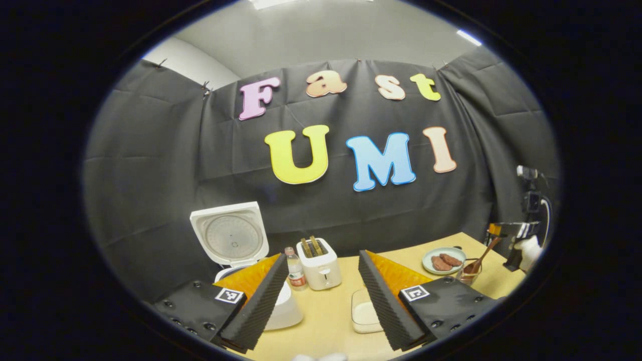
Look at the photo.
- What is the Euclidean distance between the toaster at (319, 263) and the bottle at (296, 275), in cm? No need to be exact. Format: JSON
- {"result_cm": 12}
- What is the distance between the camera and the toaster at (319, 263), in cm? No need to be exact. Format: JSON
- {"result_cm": 50}
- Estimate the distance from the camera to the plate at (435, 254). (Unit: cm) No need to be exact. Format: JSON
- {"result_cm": 52}
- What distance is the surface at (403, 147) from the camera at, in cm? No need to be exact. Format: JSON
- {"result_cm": 80}
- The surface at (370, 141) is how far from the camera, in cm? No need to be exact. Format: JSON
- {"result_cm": 82}
